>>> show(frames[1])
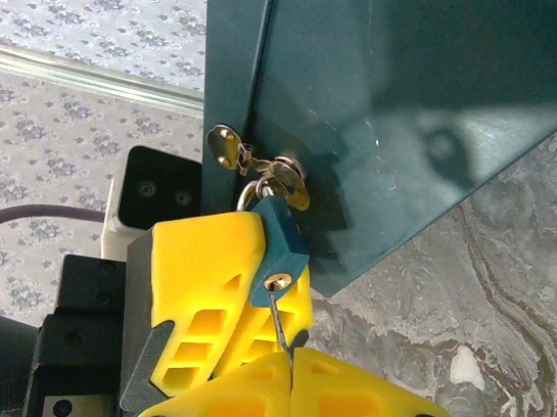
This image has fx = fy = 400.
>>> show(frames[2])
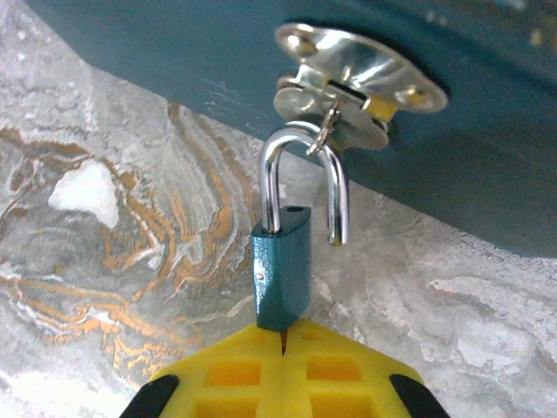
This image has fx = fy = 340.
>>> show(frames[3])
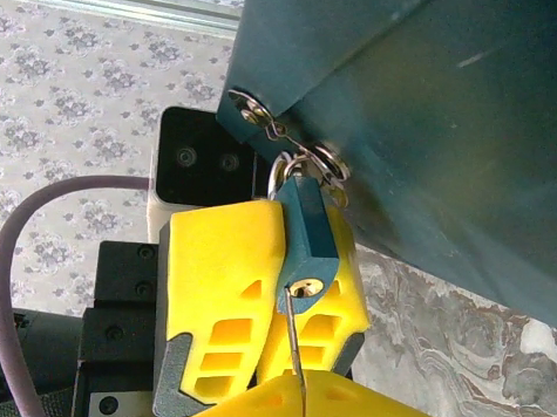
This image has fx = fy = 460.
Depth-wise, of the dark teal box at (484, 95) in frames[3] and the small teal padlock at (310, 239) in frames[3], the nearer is the dark teal box.
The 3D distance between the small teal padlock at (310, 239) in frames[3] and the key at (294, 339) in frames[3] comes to one inch.
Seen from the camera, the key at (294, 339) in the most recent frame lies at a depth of four inches.
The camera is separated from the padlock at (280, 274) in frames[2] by three inches.
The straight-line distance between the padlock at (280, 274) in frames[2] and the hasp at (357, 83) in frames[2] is two inches.
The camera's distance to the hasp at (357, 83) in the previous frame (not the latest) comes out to two inches.
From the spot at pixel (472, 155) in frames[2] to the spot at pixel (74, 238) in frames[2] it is four inches.
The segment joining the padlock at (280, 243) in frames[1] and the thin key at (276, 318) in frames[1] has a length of one inch.
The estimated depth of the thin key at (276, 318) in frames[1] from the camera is four inches.
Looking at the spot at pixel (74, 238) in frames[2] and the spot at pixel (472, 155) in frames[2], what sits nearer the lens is the spot at pixel (472, 155) in frames[2].
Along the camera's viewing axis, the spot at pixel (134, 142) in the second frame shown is four inches out.
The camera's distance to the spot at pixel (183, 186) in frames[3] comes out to seven inches.
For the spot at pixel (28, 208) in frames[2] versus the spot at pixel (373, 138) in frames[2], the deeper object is the spot at pixel (28, 208) in frames[2].
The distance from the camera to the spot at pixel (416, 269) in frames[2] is four inches.
